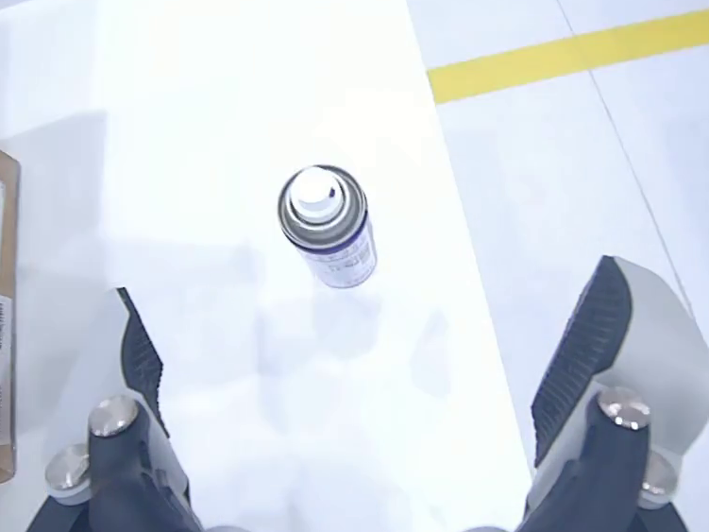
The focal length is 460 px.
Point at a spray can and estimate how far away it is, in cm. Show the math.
Pixel: (321, 202)
Edges: (285, 234), (369, 220)
Apparent span = sqrt((369 - 285)^2 + (234 - 220)^2) = 85 px
Physical span: about 4.1 cm
Distance = focal length * physical span / apparent span = 460 * 4.1 / 85 = 22.2 cm
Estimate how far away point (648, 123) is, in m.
0.98
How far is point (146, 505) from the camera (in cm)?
6.7
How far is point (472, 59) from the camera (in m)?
1.04
